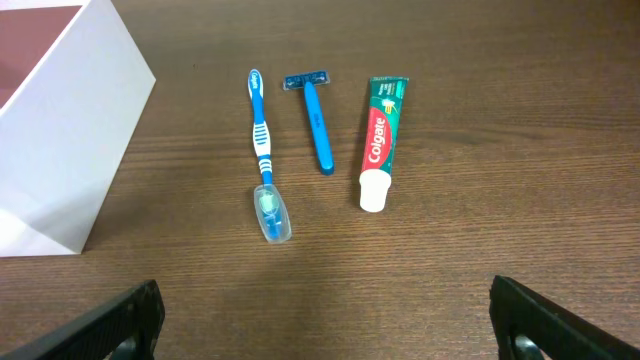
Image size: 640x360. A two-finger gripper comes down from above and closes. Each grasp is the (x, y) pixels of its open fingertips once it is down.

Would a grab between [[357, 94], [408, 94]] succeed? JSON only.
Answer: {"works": false, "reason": "off_balance"}

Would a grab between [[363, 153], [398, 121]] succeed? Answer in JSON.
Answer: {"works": false, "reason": "too_narrow"}

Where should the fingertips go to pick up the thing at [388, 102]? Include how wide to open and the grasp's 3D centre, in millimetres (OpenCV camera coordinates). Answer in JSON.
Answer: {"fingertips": [[353, 134], [410, 139]], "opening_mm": 45, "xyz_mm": [51, -33, 259]}

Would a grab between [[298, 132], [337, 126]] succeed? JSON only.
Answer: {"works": true}

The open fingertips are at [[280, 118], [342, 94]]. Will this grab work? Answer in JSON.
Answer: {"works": true}

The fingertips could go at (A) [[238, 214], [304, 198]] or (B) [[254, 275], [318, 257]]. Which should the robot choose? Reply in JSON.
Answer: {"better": "A", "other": "misses"}

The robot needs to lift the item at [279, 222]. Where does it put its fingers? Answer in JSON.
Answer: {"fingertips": [[244, 225], [302, 208]]}

